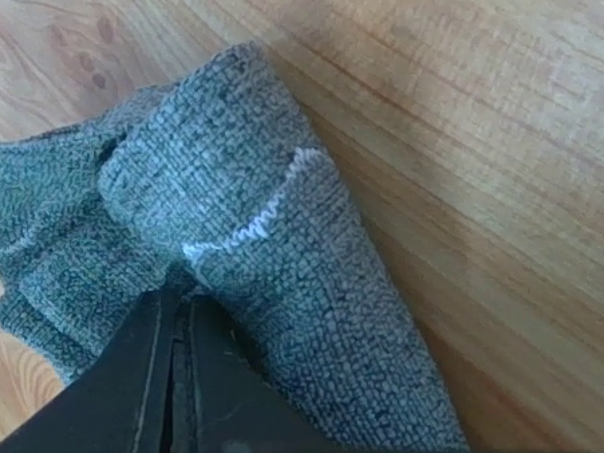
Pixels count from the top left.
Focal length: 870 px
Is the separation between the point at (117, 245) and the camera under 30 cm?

yes

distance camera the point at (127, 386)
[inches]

3.9 in

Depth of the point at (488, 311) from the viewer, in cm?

12.2 cm

